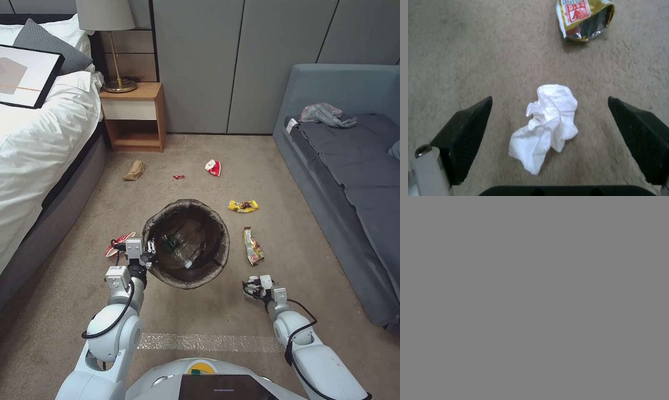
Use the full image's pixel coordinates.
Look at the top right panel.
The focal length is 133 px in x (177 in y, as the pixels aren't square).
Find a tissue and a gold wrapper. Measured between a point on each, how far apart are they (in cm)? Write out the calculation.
Tissue: pixel (547, 122), depth ≈ 13.5 cm
Gold wrapper: pixel (584, 19), depth ≈ 17.8 cm
Gap across the image ≈ 11.2 cm
Depth gap = 17.8 − 13.5 = 4.3 cm
Straight-line distance = √(gap across the image² + depth gap²) = √(11.2² + 4.3²) = 12.0 cm
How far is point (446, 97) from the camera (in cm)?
16.1
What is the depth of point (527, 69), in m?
0.178
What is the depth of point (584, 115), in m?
0.158
